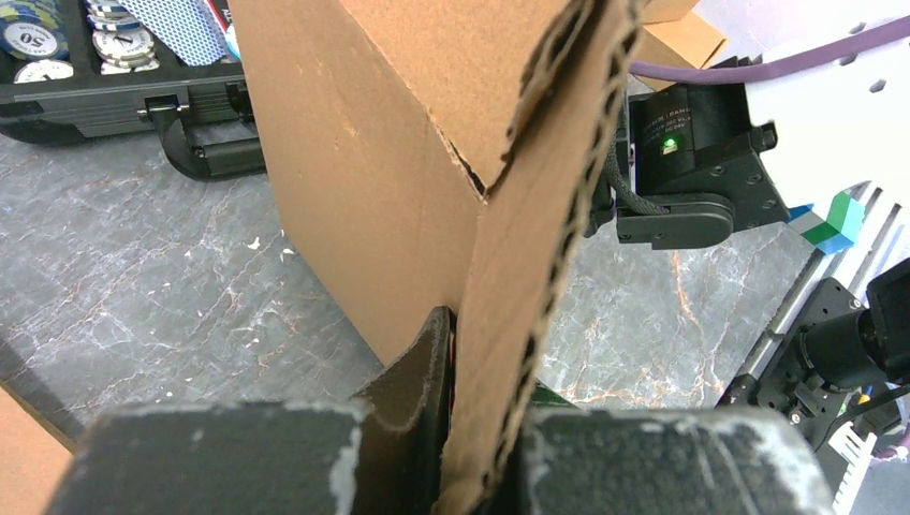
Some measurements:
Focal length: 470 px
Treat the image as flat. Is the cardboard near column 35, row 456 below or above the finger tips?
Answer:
below
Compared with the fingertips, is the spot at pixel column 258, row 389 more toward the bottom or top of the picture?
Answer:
bottom
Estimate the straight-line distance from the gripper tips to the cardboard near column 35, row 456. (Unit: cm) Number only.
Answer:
26.5
